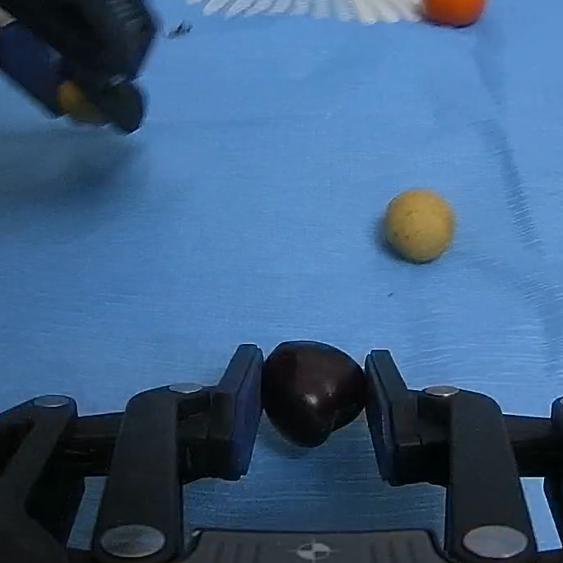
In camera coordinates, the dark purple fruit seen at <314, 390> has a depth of 0.128 metres.
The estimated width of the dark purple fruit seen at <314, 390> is 0.022 metres.
